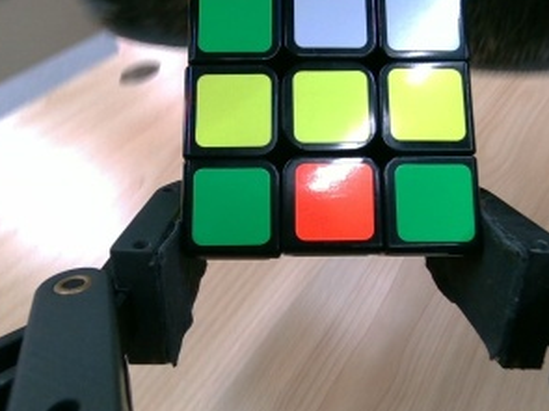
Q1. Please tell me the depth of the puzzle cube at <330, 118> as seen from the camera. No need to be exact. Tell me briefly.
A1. It's 8 cm away.

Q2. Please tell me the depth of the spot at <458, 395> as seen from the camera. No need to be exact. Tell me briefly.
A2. It's 18 cm away.

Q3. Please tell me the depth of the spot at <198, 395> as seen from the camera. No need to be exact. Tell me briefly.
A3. It's 20 cm away.

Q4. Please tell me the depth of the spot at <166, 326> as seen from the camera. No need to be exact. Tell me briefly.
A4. It's 7 cm away.

